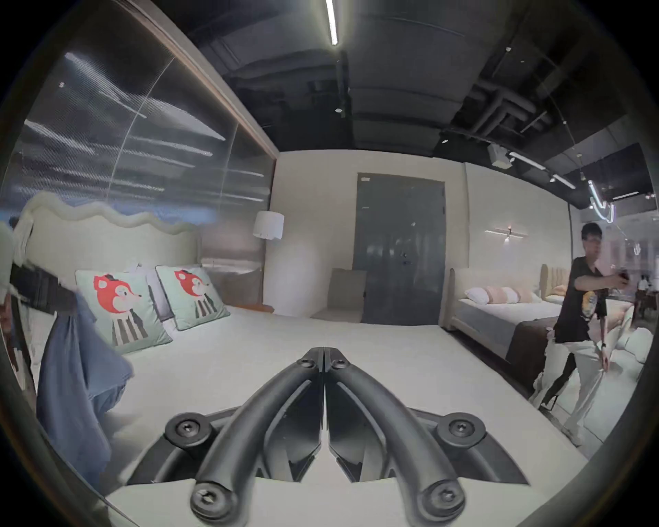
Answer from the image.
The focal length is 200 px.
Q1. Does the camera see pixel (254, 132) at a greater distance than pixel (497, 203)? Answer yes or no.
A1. no

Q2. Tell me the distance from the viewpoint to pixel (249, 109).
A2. ~2.76 metres

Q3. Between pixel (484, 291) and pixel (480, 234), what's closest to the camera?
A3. pixel (484, 291)

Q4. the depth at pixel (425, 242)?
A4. ~2.71 metres

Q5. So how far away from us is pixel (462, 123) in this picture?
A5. ~2.40 metres

